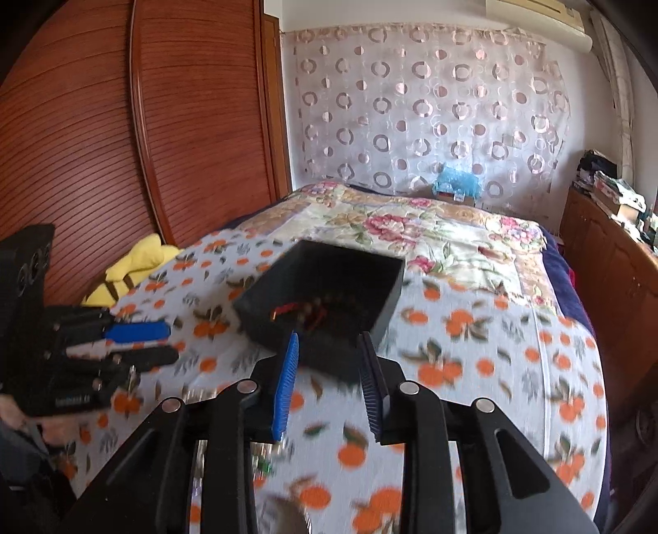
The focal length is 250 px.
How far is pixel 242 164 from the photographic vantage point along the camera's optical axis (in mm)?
1103

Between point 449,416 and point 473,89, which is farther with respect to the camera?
point 473,89

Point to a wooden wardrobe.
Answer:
[123,143]

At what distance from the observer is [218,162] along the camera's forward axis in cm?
96.4

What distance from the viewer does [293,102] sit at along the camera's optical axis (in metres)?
1.844

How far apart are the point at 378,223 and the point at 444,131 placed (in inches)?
45.22

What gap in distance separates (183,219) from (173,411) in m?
1.023

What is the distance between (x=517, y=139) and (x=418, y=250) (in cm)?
142.3

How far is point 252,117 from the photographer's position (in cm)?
104.5

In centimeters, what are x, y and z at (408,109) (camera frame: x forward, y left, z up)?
(153.7, -60.6, 126.4)

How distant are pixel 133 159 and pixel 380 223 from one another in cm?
105.5

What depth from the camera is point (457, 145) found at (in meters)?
1.547

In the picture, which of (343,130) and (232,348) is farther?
(343,130)

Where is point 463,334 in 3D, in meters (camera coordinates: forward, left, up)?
(0.235, -0.142, -0.060)

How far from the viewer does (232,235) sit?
1.497 ft

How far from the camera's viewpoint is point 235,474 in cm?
4.2

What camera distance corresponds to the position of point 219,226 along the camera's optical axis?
1084mm

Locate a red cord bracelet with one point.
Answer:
[288,310]

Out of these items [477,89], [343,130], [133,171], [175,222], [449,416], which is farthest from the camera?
[343,130]
